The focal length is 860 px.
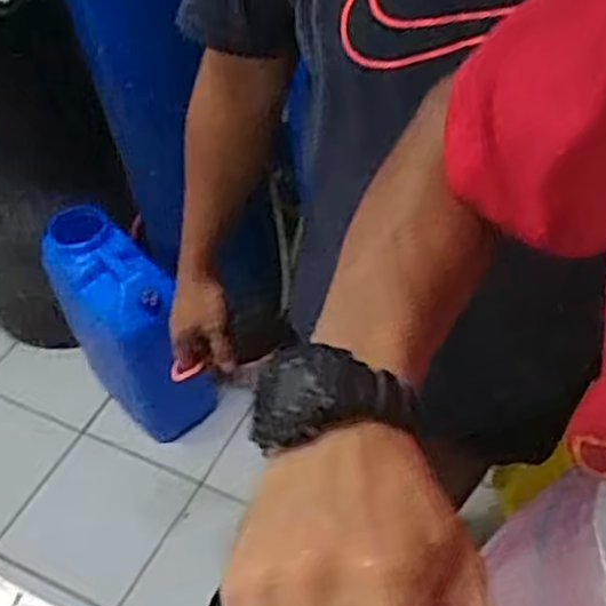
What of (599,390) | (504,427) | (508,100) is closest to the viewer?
(599,390)

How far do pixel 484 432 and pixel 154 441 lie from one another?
978 mm

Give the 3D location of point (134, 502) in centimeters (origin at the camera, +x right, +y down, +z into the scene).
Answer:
(-39.3, 46.6, 199.9)

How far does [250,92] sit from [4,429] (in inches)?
49.95

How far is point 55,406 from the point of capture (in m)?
1.955

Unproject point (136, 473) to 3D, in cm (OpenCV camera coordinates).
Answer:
(-38.6, 39.8, 199.4)

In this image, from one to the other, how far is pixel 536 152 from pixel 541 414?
2.211 feet

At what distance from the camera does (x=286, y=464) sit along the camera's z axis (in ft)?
1.036

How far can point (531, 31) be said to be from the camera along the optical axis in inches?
15.61

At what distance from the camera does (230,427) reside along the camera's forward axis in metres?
1.839

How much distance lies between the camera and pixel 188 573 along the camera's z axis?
1.710 meters

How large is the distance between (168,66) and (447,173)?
1.942 feet

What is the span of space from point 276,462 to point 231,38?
645 millimetres

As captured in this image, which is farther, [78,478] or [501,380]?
[78,478]

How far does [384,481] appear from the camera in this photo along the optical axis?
299 mm

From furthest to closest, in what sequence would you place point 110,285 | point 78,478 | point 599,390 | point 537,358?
1. point 78,478
2. point 110,285
3. point 537,358
4. point 599,390

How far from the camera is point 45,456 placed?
1.899 m

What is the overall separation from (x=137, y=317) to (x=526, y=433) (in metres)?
0.840

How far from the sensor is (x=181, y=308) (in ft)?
3.433

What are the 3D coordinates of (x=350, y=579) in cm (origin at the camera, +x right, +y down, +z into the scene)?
(1.5, 8.5, 26.2)

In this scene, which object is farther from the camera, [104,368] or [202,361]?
[104,368]

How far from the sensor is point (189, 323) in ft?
3.464

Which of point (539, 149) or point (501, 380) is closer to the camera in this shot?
point (539, 149)
